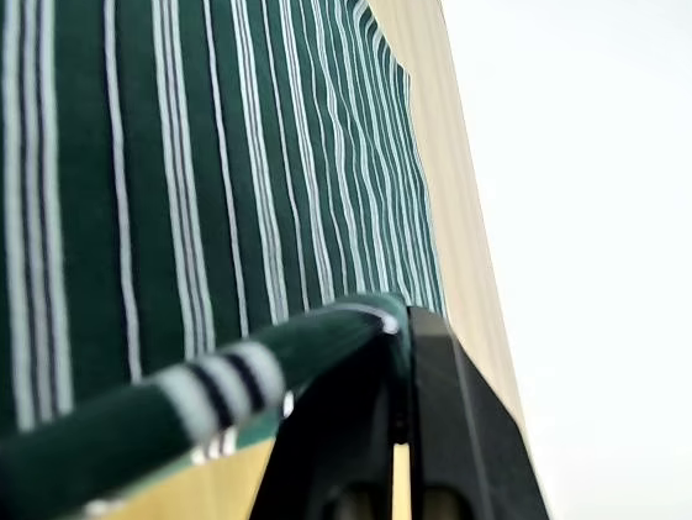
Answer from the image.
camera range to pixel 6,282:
9.7 centimeters.
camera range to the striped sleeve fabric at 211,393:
8.8 centimeters.
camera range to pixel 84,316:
10.9 centimeters.
